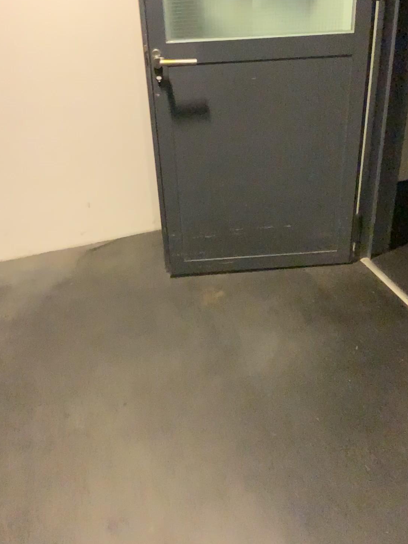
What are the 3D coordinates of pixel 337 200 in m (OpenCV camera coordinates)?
(0.59, -0.32, 2.61)

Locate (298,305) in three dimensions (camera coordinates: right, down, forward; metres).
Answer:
(0.40, 0.14, 2.52)

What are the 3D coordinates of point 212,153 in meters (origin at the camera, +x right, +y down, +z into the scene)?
(0.03, -0.49, 2.44)

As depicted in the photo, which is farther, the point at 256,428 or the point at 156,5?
the point at 156,5

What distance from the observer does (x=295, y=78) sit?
2.29 meters

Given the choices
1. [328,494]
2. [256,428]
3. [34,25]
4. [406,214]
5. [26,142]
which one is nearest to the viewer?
[328,494]

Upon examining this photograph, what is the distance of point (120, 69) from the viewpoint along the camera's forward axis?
2.71 meters

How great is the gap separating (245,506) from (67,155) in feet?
5.98

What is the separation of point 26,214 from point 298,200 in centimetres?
133

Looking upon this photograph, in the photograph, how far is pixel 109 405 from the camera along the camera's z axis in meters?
2.12

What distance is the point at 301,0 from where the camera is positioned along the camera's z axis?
2149 millimetres

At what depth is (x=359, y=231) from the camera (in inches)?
108

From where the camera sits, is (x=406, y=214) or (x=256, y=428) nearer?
(x=256, y=428)

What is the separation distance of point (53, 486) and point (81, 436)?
198 mm

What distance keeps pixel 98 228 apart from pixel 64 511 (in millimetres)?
1602

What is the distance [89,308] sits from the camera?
2.61m

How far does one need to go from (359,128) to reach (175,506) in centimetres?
161

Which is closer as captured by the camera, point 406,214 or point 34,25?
point 34,25

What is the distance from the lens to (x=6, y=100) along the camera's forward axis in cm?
262

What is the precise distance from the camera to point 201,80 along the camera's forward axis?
2.28 meters

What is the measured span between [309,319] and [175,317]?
1.84ft

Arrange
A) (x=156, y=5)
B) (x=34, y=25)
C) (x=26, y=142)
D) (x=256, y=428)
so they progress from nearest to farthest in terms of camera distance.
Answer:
(x=256, y=428)
(x=156, y=5)
(x=34, y=25)
(x=26, y=142)

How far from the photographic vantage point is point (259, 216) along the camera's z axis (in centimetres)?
261
